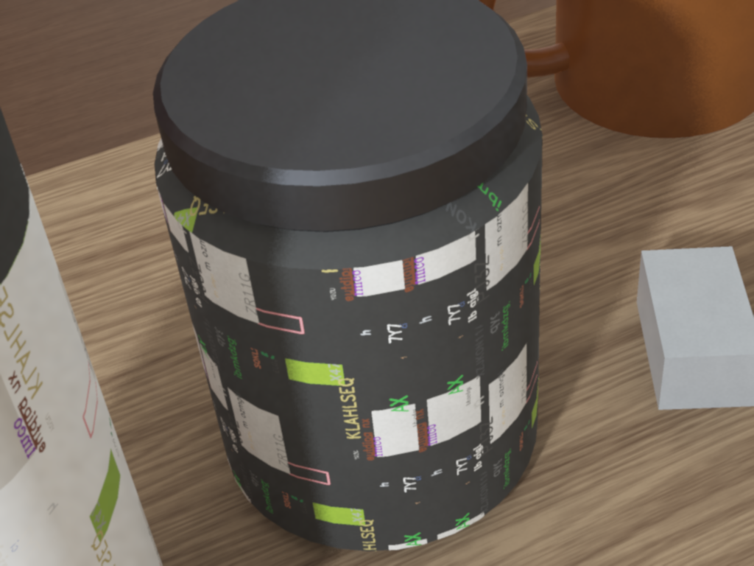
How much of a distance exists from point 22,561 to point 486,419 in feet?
0.413

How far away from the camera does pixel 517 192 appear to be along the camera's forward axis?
244 millimetres

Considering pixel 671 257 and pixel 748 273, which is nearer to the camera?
pixel 671 257

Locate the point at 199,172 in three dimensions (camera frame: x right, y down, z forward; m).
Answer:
(-0.035, -0.022, 0.233)

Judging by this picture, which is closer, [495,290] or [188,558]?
[495,290]

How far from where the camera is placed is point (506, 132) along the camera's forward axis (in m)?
0.237

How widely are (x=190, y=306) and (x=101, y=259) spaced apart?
0.133 meters

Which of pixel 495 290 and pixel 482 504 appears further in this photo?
pixel 482 504

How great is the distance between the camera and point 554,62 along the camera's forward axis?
42.4cm

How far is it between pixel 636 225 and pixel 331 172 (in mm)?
189

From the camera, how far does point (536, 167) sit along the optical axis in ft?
0.822

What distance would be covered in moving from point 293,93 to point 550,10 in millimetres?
273

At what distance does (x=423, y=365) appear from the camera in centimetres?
25.3

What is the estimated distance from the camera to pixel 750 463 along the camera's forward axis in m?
0.313

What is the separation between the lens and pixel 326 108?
237 millimetres

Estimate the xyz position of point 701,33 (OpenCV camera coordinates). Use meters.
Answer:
(0.107, -0.082, 0.391)

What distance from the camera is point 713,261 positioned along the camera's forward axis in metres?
0.341
